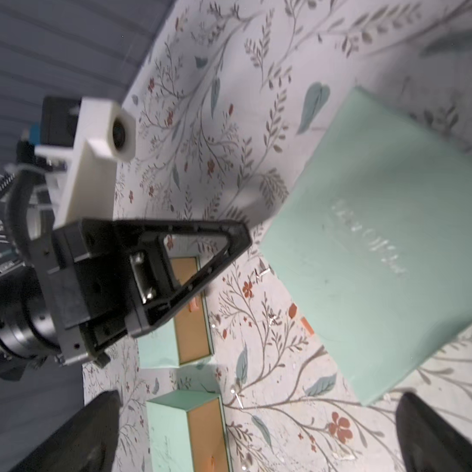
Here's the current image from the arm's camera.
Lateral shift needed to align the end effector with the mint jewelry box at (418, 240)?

right: 5.4 cm

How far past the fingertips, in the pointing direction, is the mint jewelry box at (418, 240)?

2.9 cm

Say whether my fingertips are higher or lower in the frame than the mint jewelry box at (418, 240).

lower

